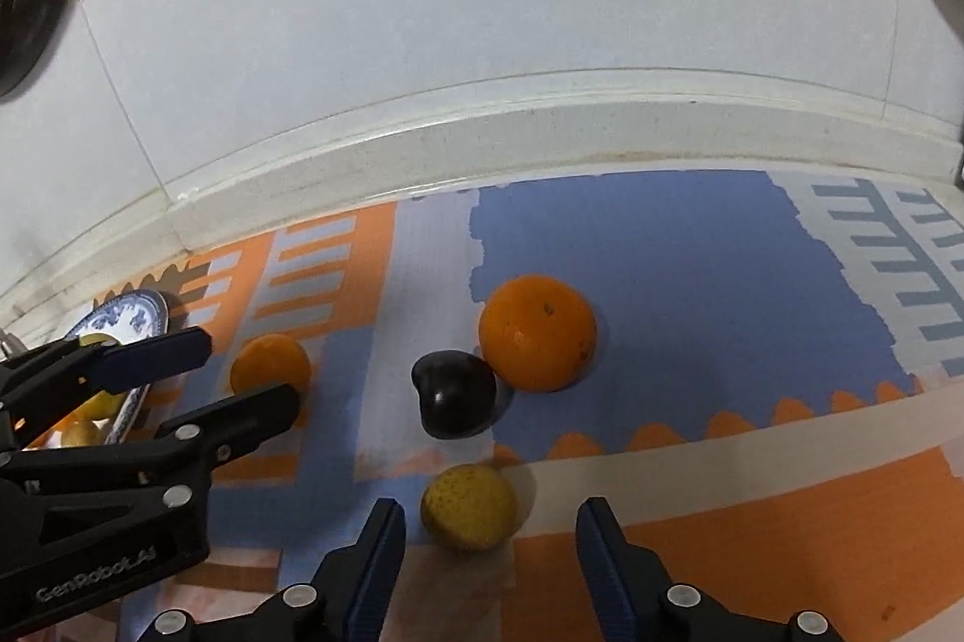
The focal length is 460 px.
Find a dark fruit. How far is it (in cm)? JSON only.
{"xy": [456, 382], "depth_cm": 14.4}
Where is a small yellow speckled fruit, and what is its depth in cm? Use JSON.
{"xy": [469, 506], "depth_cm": 12.1}
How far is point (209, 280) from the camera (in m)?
0.259
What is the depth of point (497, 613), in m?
0.119
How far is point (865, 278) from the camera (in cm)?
17.4
